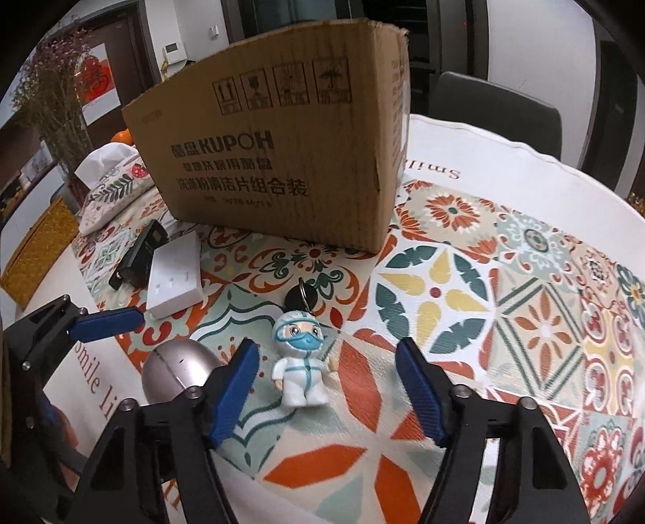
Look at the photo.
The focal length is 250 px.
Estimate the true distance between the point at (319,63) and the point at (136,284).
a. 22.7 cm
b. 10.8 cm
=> a
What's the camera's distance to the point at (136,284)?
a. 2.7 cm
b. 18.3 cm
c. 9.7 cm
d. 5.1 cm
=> b
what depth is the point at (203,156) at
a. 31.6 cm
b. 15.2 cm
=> b
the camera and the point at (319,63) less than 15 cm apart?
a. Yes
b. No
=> a
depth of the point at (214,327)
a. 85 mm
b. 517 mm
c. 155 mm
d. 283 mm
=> c
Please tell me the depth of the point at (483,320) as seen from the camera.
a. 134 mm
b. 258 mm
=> a
